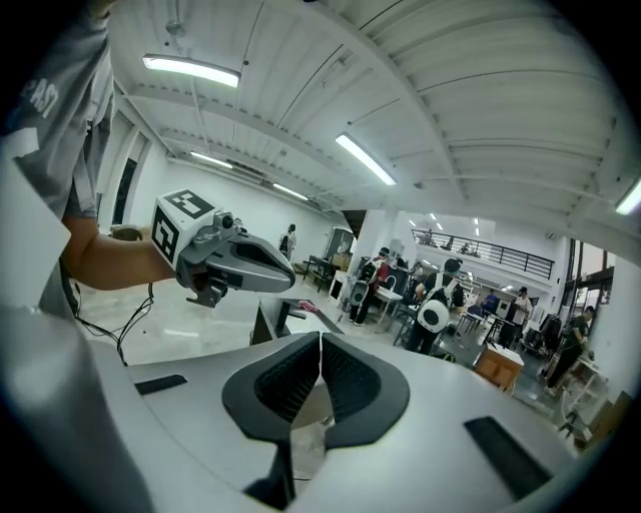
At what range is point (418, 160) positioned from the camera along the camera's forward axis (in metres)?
1.737

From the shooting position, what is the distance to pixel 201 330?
137.4cm

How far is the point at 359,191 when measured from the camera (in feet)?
11.863

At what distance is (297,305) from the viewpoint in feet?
3.898

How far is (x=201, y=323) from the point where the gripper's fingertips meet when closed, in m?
2.113

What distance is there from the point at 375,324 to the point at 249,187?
17.254ft

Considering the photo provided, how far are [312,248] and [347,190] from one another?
255.1 cm

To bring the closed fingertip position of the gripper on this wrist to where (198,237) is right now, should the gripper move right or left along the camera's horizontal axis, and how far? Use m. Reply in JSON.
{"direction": "left", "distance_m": 0.132}

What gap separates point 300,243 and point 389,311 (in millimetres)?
3713

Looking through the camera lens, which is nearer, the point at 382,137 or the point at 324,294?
the point at 382,137

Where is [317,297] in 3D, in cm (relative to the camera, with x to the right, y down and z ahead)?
(-8.6, 98.5, 371.0)

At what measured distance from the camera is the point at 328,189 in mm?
4220

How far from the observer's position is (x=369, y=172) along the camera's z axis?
8.477 feet

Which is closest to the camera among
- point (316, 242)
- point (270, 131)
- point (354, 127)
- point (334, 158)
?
point (354, 127)

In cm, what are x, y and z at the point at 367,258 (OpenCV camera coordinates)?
(118.7, 0.4, 382.9)

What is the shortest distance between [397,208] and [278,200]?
12.235 feet

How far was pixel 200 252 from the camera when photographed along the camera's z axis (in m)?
0.139

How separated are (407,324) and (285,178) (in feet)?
14.494

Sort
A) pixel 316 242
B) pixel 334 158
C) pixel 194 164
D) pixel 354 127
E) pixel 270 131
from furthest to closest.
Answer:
pixel 316 242
pixel 194 164
pixel 334 158
pixel 270 131
pixel 354 127

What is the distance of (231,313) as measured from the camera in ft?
6.236

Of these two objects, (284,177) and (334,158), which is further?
(284,177)

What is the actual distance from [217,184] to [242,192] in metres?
0.835

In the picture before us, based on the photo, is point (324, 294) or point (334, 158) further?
point (324, 294)

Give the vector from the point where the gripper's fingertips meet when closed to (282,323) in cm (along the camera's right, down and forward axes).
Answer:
(-21.1, 31.7, 69.6)

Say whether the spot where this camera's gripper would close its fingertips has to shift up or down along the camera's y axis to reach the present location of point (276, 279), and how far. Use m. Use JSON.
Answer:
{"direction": "up", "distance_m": 0.029}

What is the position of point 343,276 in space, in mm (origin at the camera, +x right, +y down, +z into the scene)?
(503, 425, 3472)

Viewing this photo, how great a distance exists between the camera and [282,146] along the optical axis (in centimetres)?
252.5
